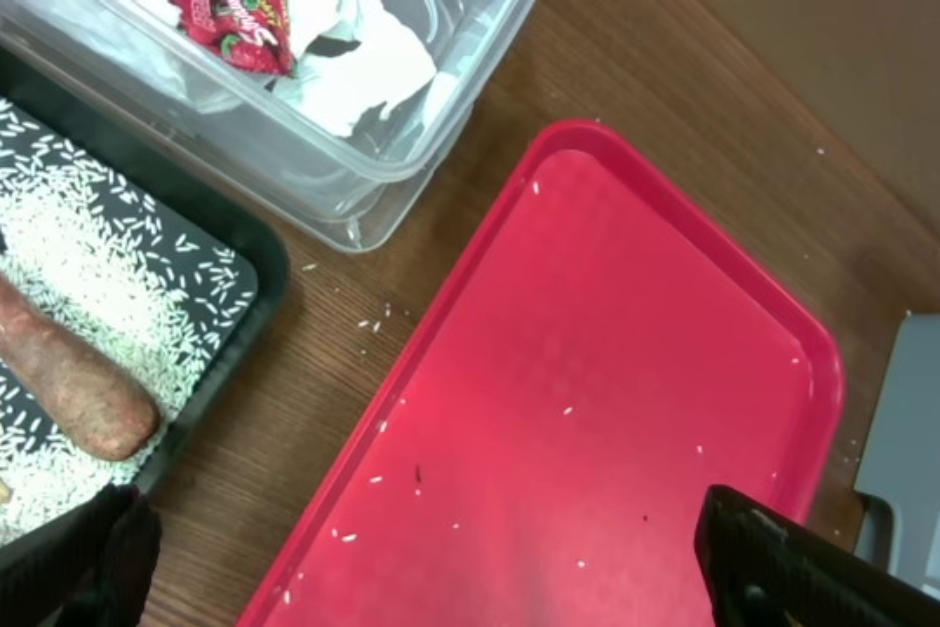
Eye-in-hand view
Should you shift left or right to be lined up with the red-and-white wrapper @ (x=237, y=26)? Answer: Left
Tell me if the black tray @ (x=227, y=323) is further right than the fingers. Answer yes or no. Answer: No
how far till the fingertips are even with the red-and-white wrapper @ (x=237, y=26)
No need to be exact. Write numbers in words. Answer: Twenty-two centimetres
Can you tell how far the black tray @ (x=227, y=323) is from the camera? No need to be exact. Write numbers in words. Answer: Twenty-seven centimetres
